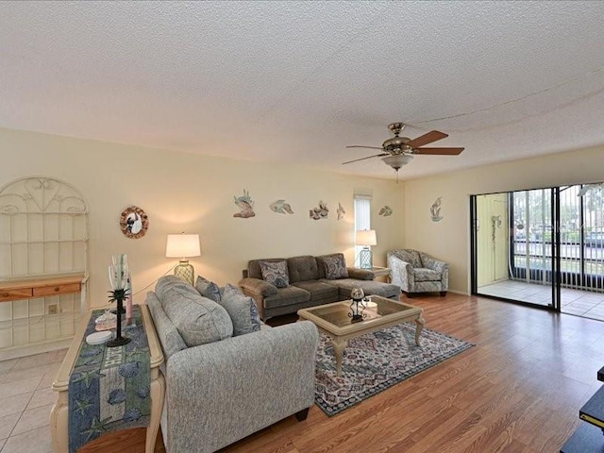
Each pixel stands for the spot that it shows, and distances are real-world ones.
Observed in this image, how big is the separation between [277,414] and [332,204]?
4150 millimetres

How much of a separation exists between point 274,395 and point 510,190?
5.17 m

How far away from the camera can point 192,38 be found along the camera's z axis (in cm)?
162

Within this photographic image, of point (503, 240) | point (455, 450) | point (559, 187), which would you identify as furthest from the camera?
point (503, 240)

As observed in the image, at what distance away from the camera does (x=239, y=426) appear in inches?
67.9

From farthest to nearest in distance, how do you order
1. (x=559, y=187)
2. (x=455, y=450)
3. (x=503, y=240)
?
1. (x=503, y=240)
2. (x=559, y=187)
3. (x=455, y=450)

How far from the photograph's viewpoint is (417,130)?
10.5ft

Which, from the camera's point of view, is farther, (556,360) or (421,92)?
(556,360)

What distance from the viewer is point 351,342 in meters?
3.31

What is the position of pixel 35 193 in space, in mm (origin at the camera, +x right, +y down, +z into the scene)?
(-3057, -373, 3219)

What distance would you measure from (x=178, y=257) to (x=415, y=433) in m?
3.13

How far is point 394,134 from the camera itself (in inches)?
125

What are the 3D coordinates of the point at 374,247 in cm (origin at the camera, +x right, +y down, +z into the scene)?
(159, 47, 617)

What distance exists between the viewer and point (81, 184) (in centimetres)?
344

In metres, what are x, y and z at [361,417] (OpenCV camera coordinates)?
(0.44, 1.41, 2.07)

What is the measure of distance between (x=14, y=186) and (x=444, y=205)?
6770 millimetres

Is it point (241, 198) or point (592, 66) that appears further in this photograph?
point (241, 198)

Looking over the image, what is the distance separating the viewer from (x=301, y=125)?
299 cm

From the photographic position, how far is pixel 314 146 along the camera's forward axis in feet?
12.5

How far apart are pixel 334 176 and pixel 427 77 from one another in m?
3.55

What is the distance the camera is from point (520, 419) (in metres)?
2.02

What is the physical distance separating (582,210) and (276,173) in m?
5.27
